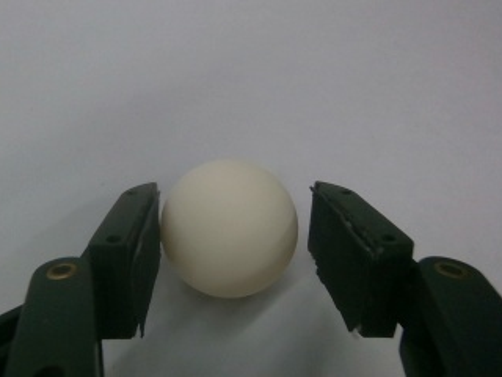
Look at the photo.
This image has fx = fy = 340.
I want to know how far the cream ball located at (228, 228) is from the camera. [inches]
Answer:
Roughly 3.0 inches
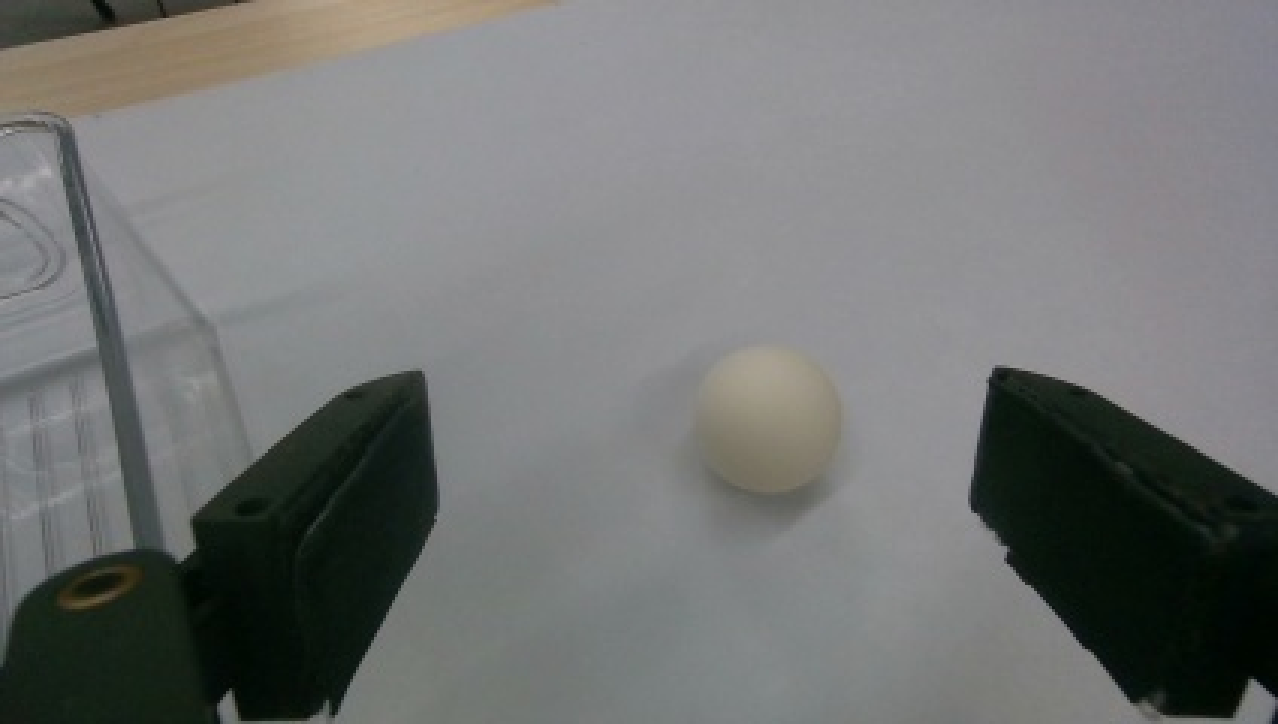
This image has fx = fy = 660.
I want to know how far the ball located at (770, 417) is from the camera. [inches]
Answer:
Roughly 6.5 inches
